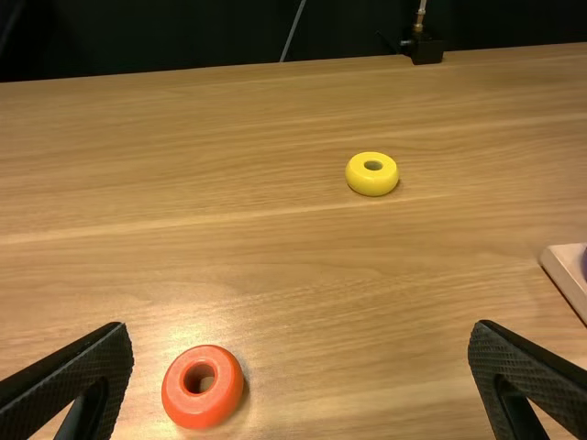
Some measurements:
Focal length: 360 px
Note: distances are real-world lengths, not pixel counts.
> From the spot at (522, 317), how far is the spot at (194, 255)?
It's about 0.234 metres.
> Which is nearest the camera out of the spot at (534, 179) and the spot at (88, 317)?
The spot at (88, 317), it seems.
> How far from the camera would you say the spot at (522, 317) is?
That's 0.231 metres.
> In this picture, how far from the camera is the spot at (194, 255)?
About 0.279 metres from the camera.
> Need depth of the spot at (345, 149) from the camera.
The camera is 0.381 metres from the spot at (345, 149).
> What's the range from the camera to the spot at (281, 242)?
Somewhere near 0.286 metres.
